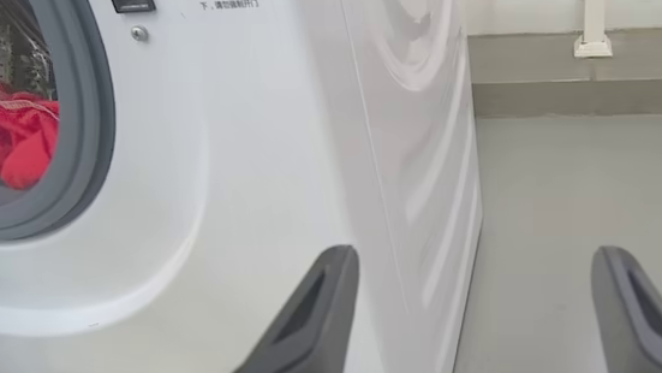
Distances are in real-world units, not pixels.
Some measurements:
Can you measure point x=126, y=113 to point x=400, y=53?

7.3 inches

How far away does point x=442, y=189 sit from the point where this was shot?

22.8 inches

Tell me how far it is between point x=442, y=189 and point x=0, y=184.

14.5 inches

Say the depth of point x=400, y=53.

17.2 inches

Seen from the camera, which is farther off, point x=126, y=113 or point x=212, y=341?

Point x=212, y=341

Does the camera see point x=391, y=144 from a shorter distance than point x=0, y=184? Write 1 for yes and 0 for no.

1

